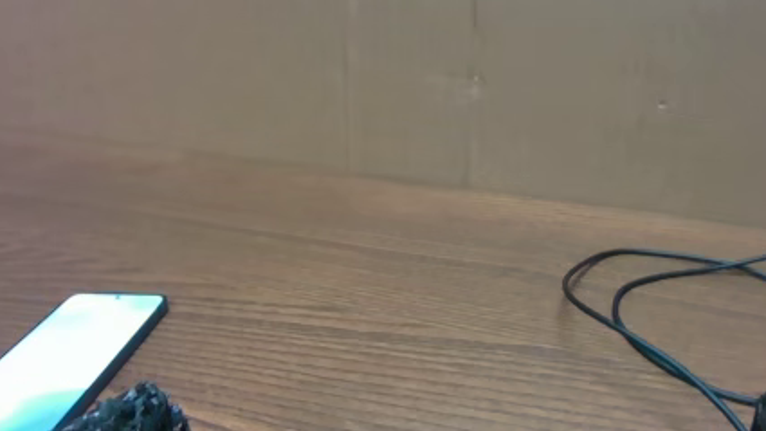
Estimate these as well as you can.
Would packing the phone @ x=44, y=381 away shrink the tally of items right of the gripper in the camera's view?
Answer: no
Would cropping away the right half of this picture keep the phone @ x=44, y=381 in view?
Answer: yes
